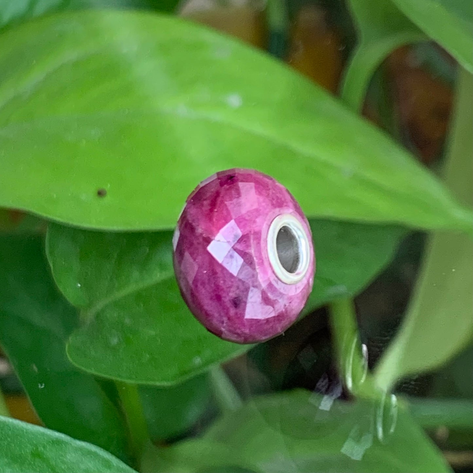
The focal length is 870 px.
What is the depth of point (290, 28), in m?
0.108
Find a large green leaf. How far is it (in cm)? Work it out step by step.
Location: (157, 308)
Edges: (75, 305), (390, 257)
Apparent size = sqrt((390 - 75)^2 + (305 - 257)^2) = 319 px
Actual size: about 3.1 cm
Depth = focal length * actual size / apparent size = 870 * 3.1 / 319 = 8.5 cm
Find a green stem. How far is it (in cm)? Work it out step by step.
Location: (350, 348)
Edges: (338, 299), (361, 396)
Apparent size = sqrt((361 - 338)^2 + (396 - 299)^2) = 100 px
Actual size: about 1.1 cm
Depth = focal length * actual size / apparent size = 870 * 1.1 / 100 = 9.6 cm
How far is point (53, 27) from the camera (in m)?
0.086
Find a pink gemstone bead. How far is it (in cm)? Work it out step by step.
Location: (243, 255)
Edges: (233, 169), (253, 342)
Apparent size = sqrt((253 - 233)^2 + (342 - 169)^2) = 174 px
Actual size: about 1.4 cm
Depth = focal length * actual size / apparent size = 870 * 1.4 / 174 = 7.0 cm
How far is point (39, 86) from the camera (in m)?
0.084
